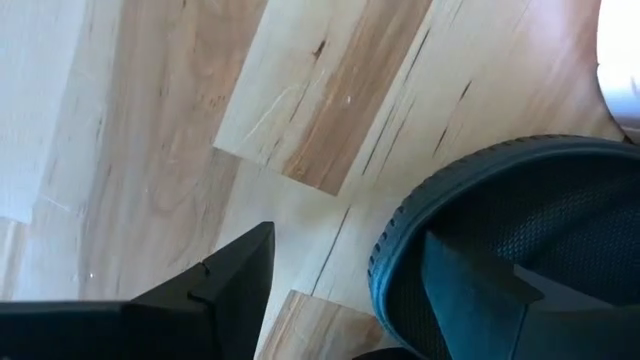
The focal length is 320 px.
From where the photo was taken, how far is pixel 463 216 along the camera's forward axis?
107 mm

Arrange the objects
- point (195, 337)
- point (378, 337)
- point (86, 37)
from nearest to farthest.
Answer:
point (195, 337), point (86, 37), point (378, 337)

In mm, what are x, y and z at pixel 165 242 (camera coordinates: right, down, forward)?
(-55, 21, 112)

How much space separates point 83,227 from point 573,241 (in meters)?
0.170

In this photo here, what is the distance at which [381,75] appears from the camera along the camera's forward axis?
4.03 inches

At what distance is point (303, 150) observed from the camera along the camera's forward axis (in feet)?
0.352

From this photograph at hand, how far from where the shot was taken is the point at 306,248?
0.388ft

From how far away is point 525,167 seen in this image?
0.104 m

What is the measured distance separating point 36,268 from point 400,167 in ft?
0.429

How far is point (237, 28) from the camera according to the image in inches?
3.71

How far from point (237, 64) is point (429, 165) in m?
0.071

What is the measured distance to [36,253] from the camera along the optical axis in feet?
0.359

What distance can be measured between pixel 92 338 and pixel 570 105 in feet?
0.467

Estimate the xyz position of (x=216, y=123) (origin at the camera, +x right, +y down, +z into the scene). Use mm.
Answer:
(-33, -19, 102)

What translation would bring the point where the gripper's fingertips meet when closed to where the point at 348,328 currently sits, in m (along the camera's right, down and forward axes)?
(0.001, 0.040, 0.022)

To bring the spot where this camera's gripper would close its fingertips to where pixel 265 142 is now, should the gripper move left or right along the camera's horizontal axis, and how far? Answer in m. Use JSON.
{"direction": "left", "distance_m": 0.029}

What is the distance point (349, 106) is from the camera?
4.11 inches

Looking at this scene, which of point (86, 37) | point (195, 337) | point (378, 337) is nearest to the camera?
point (195, 337)

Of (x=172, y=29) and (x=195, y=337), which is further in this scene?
(x=172, y=29)

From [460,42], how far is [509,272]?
71 mm

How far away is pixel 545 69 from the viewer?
10.7 cm

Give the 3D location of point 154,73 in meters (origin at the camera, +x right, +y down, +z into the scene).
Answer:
(-0.050, -0.033, 0.096)

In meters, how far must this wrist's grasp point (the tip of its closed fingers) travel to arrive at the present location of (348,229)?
0.009

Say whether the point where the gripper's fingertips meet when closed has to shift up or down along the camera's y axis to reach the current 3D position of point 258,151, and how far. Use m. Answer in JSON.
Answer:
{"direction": "up", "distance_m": 0.029}

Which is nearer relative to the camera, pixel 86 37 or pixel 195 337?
pixel 195 337

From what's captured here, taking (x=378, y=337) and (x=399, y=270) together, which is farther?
(x=378, y=337)
